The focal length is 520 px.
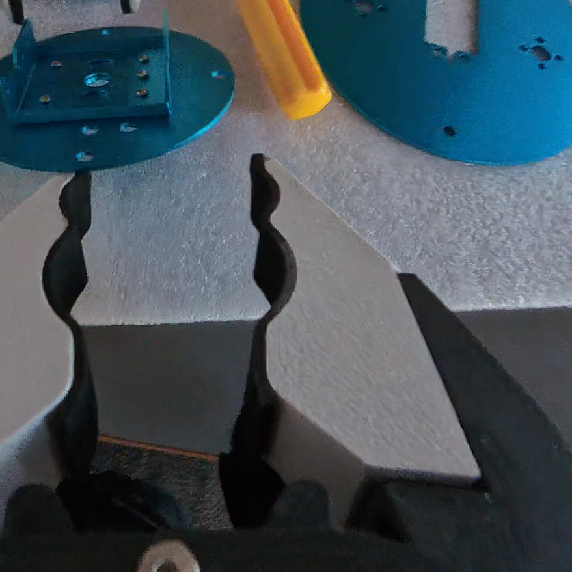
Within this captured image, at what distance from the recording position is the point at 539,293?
0.603ft

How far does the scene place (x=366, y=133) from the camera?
0.18m

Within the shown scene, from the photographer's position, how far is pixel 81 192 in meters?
0.11

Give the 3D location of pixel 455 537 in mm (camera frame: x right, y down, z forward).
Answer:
(17, 26, 66)

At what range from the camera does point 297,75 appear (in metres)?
0.16

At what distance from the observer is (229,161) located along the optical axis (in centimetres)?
16.6

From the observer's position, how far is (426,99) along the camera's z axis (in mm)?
194

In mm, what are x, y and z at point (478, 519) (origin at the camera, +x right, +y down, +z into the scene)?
(20, 25, 68)

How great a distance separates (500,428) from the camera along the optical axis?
0.08 meters

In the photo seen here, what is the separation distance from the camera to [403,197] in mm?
181

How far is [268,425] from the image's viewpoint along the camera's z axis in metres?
0.08
